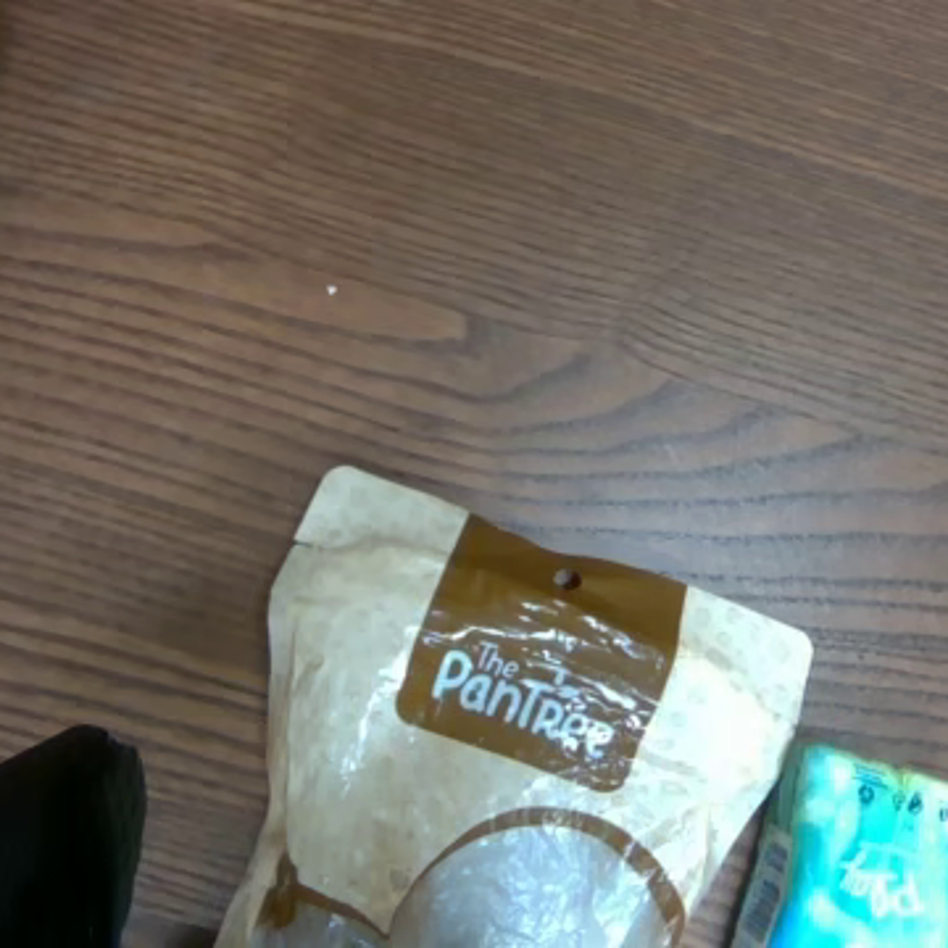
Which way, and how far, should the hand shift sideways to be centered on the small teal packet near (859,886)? Right: 8.6 cm
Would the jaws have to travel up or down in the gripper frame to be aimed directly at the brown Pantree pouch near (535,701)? Down
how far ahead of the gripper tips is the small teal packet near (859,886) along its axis 8.7 cm
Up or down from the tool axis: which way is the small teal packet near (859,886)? Down
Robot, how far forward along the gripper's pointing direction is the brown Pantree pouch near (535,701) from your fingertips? 10.9 cm
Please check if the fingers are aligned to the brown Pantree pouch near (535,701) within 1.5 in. No
